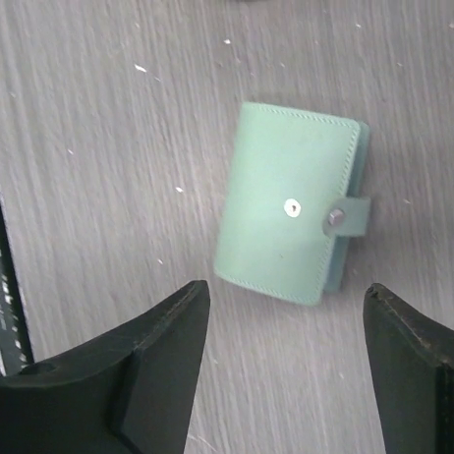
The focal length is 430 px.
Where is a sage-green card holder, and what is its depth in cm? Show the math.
Location: (295, 213)
Endpoints: (280, 298), (313, 113)
Span in pixels = √((313 − 280)² + (298 − 113)²) = 188 px
Physical span ≈ 10.3 cm
Distance = focal length × physical span / span in pixels = 430 × 10.3 / 188 = 23.6 cm
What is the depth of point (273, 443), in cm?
29.0
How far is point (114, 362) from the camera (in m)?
0.08
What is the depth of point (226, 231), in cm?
25.2
